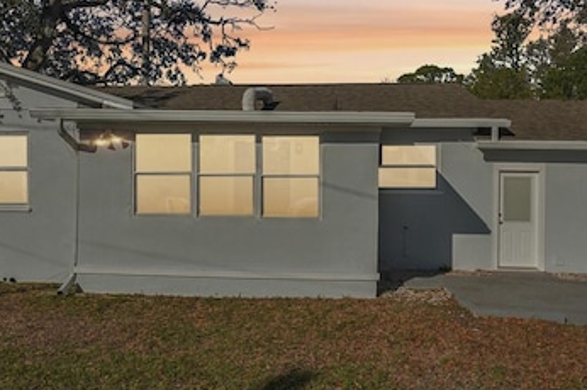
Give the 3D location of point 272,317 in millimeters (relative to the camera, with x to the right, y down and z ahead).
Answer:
(-293, 1707, 9148)

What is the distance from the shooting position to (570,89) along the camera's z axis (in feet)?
151

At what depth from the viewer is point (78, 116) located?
10393 millimetres

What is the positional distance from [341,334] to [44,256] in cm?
655

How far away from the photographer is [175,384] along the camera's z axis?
20.7 feet

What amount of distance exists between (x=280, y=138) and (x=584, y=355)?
18.4 feet

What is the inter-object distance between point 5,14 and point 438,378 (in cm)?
1638

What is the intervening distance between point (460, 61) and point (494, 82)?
13696 mm

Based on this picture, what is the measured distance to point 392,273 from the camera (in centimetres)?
1287

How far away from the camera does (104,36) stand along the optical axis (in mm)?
22774

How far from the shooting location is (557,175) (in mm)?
13215

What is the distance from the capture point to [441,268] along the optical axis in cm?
1332

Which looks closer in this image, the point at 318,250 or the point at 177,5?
the point at 318,250

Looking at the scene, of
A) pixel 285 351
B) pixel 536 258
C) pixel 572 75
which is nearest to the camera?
pixel 285 351

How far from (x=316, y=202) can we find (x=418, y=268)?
12.2 ft

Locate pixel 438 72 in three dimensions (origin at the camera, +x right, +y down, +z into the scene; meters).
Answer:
(12.84, -10.90, 57.15)

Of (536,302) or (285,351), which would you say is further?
(536,302)

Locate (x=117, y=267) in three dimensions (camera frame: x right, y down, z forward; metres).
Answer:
(-2.89, 1.18, 10.83)

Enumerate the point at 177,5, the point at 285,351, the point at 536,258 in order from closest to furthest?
the point at 285,351
the point at 536,258
the point at 177,5

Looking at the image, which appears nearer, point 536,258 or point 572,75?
point 536,258

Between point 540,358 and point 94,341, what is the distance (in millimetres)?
5141

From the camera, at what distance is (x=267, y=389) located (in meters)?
6.19

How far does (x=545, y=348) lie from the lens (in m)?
7.61
